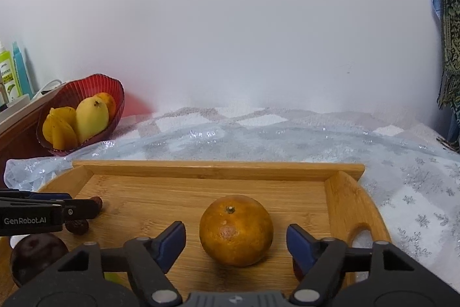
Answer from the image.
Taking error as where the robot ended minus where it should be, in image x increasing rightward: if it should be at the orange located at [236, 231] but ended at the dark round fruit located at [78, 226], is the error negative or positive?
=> negative
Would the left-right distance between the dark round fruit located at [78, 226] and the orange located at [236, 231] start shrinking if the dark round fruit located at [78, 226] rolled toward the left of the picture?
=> no
